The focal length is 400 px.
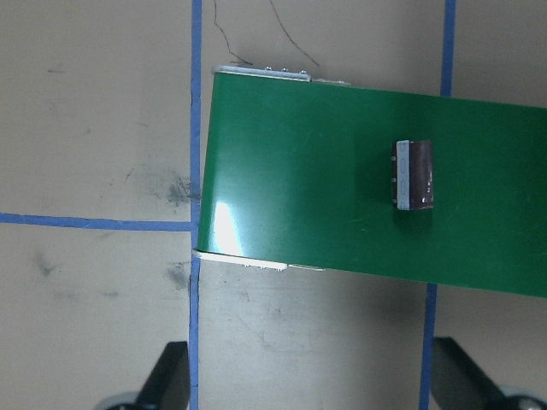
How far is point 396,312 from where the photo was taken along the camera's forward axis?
40.2 centimetres

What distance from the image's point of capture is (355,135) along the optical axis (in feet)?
1.060

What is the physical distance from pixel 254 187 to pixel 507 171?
0.206 meters

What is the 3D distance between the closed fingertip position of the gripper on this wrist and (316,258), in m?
0.171

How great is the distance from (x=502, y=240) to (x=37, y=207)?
45.0 cm

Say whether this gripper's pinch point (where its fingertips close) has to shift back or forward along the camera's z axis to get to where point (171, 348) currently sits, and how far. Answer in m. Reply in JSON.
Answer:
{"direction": "back", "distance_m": 0.021}

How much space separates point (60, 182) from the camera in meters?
0.416

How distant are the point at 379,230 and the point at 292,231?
2.80 inches

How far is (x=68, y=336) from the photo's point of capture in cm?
43.0

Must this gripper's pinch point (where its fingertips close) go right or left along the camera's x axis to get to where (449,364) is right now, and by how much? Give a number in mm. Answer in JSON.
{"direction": "right", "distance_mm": 45}

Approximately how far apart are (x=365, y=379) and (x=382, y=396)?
26 millimetres

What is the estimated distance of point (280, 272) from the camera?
40.7 cm

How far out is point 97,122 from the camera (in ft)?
1.337

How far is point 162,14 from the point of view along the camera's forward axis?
39.4 cm

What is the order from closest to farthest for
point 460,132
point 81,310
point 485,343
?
point 460,132, point 485,343, point 81,310

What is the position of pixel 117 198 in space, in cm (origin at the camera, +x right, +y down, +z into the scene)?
(-16.7, -0.6, 41.3)

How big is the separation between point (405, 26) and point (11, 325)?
51.8cm

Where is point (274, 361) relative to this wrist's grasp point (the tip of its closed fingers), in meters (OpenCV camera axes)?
(-0.014, 0.107, 0.255)

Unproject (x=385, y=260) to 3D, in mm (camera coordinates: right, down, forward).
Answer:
(89, 47, 326)

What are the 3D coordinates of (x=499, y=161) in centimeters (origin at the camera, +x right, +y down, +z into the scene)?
(17.9, -3.5, 31.9)

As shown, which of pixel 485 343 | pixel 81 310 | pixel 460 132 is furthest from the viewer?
pixel 81 310

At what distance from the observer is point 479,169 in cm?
31.9

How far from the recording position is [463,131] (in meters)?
0.318

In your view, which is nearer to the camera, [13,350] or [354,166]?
[354,166]

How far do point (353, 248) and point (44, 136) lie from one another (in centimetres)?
33.6

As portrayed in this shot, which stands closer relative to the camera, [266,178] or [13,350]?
[266,178]

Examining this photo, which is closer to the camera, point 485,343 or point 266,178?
point 266,178
